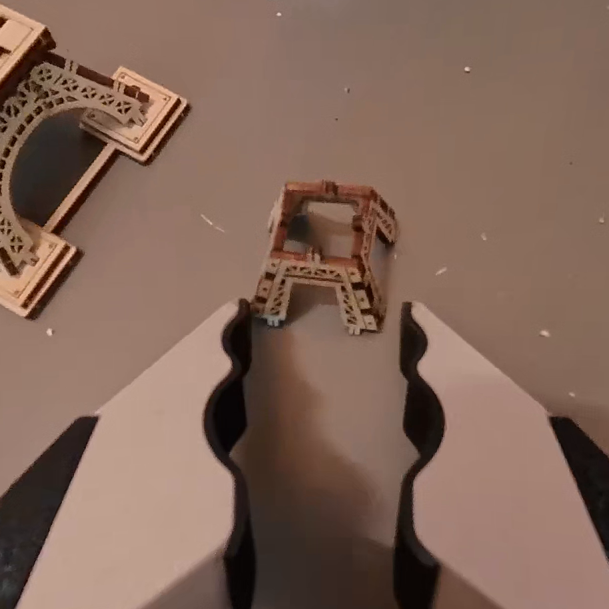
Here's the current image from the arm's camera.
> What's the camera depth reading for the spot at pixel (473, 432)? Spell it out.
nine centimetres
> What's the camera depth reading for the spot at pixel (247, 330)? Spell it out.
thirteen centimetres
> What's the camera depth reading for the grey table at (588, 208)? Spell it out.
sixteen centimetres
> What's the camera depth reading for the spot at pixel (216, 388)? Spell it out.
ten centimetres
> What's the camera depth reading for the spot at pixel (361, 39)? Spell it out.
nineteen centimetres
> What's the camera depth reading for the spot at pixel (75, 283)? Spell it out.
sixteen centimetres
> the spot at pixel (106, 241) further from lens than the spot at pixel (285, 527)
yes
